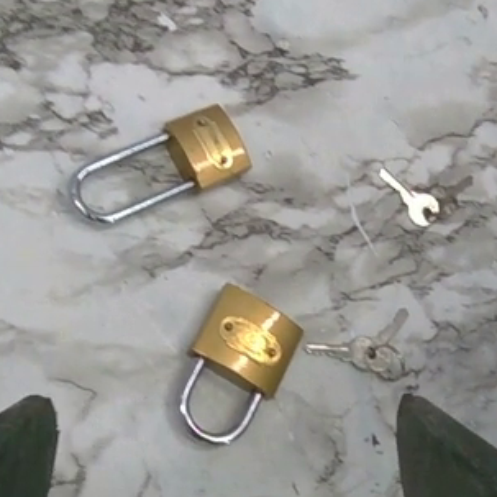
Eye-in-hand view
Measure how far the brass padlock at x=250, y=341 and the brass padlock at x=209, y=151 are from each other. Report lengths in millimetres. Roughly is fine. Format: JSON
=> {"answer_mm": 76}
